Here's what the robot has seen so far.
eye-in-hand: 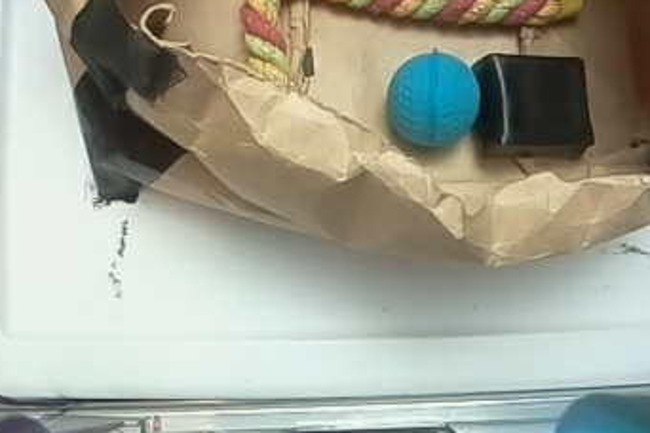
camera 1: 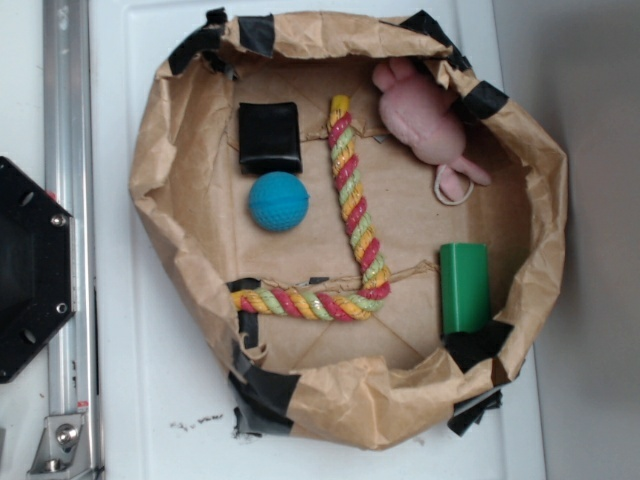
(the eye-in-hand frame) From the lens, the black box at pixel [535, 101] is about 26.9 centimetres away.
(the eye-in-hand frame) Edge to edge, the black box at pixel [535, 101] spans 4.8 centimetres.
